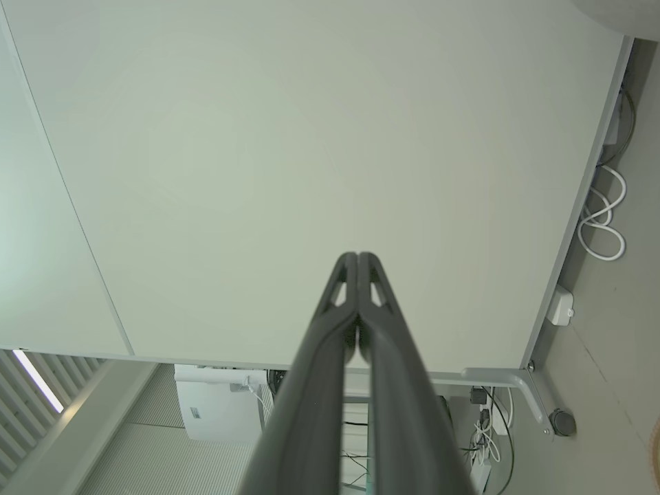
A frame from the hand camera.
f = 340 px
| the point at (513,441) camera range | 1113 millimeters |
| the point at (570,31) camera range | 521 millimeters |
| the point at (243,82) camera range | 635 millimeters |
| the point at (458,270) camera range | 781 millimeters |
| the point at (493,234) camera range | 723 millimeters |
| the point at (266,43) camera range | 598 millimeters |
